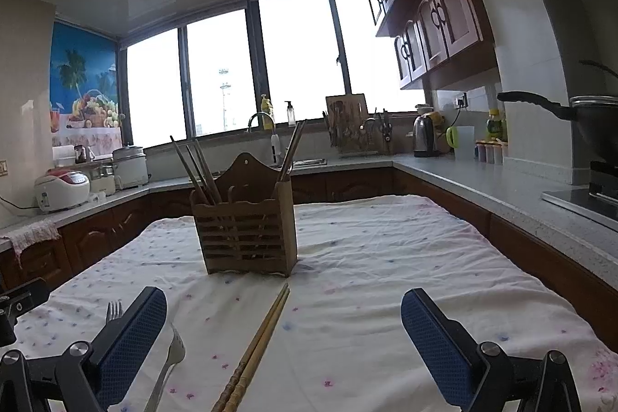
* **the wooden slatted utensil holder width estimate (centimetres):** 14.9
* **proximity winner the kettle @ column 425, row 143 vs the wooden slatted utensil holder:** wooden slatted utensil holder
* **camera depth of the wooden stick @ column 226, row 394 (centimetres):** 18.1
